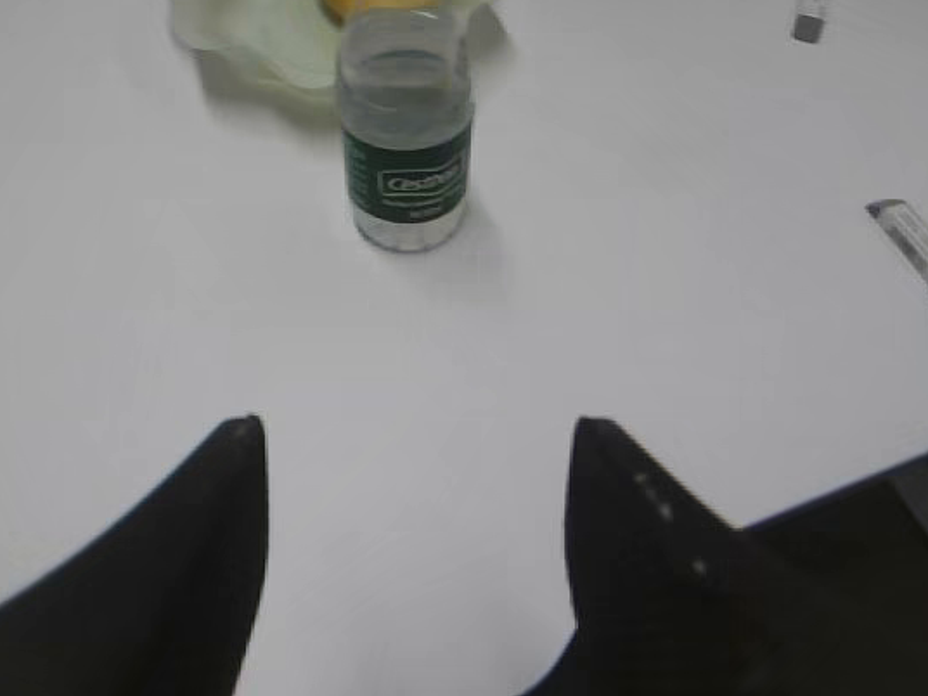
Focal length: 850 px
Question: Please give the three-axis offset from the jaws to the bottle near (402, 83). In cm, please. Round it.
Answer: 0 cm to the left, 1 cm up and 25 cm forward to reach the bottle near (402, 83).

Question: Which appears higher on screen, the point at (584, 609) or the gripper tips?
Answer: In the camera image, the gripper tips appear higher than the point at (584, 609).

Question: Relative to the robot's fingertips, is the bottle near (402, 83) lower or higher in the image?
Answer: In the image, the bottle near (402, 83) appears higher than the robot's fingertips.

